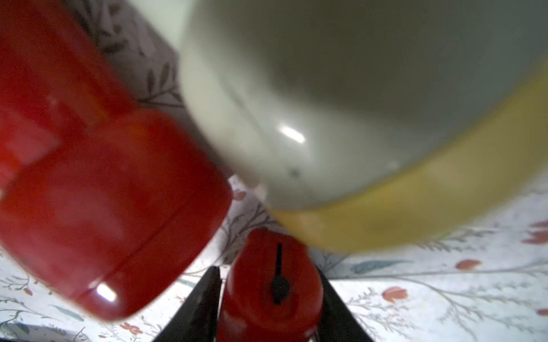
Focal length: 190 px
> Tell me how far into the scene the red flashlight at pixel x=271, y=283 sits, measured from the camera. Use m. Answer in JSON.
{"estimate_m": 0.064}
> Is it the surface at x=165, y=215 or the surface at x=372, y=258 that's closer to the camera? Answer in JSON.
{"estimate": "surface at x=165, y=215"}
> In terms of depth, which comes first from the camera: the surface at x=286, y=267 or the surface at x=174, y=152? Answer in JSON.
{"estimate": "surface at x=174, y=152"}
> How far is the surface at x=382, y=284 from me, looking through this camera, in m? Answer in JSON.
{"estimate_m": 0.092}
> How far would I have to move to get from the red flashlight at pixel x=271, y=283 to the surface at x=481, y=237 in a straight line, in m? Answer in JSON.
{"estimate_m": 0.081}
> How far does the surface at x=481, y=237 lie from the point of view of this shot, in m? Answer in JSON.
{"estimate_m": 0.073}
